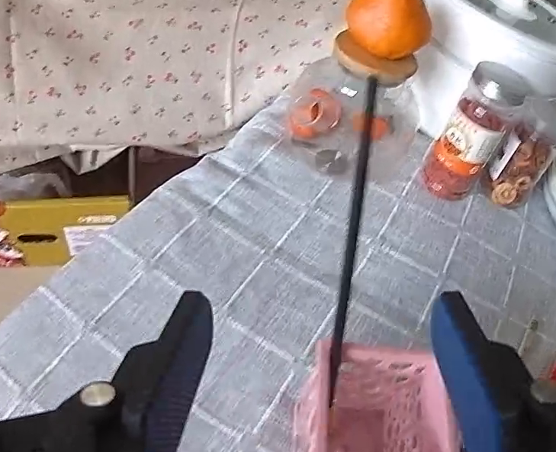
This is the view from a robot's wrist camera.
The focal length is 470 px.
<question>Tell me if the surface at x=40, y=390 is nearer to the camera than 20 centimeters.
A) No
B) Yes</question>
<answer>A)</answer>
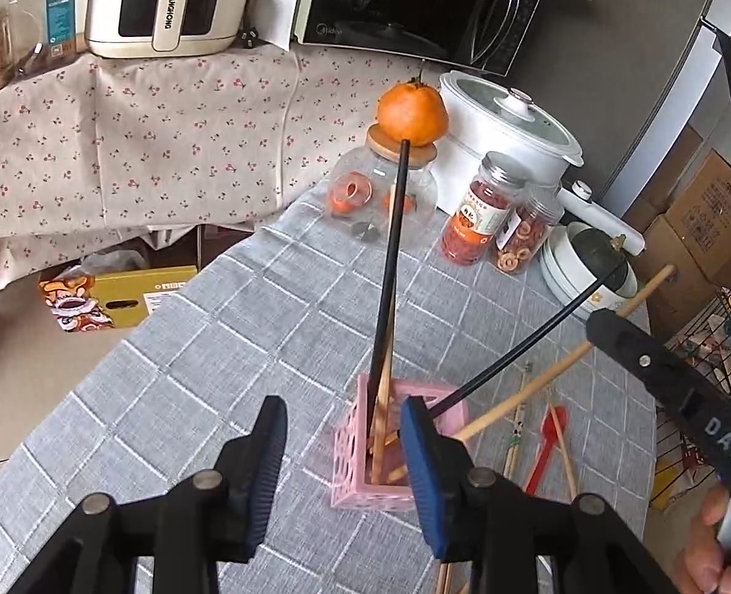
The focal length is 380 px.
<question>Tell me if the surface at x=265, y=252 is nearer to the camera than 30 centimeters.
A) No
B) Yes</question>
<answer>A)</answer>
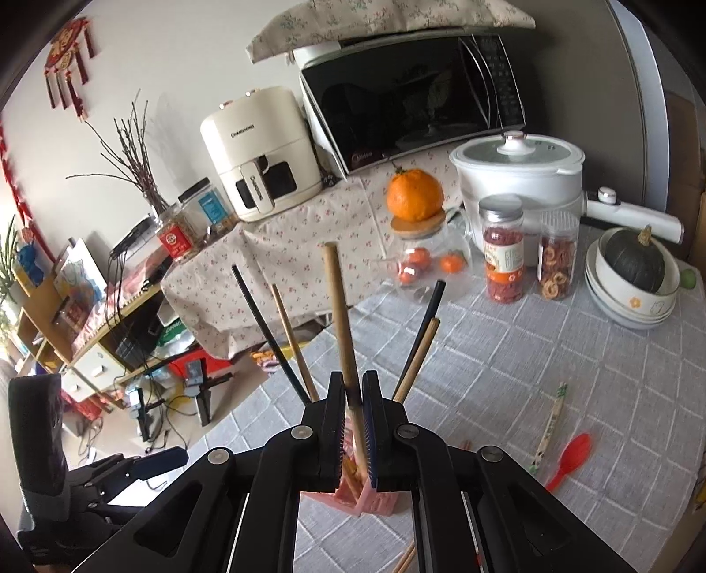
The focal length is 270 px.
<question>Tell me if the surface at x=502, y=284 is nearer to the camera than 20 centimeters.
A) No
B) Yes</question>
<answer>A)</answer>
